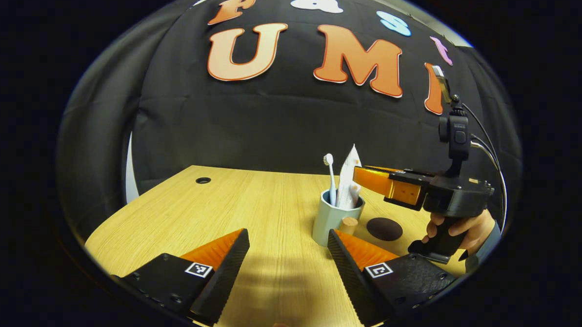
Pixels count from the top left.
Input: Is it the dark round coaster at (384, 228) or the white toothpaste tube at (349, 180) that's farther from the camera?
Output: dark round coaster
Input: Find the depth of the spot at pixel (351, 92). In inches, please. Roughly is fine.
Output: 20
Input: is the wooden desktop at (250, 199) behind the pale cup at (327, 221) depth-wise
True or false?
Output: true
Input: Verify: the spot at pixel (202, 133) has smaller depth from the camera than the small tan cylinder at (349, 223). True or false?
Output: false
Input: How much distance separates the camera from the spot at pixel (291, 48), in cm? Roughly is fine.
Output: 43
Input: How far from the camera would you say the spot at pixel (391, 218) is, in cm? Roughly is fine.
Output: 35
